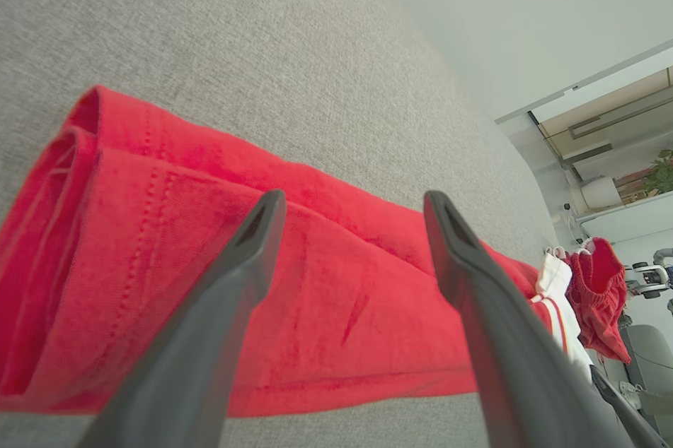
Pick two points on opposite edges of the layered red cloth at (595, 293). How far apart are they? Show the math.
Real size ≈ 15.5 cm
Endpoints: (593, 238), (599, 352)
Size in the image = √((599 - 593)² + (352 - 238)²) = 114 px
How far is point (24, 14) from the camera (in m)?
0.104
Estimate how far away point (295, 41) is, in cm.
19.5
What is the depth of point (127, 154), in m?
0.088
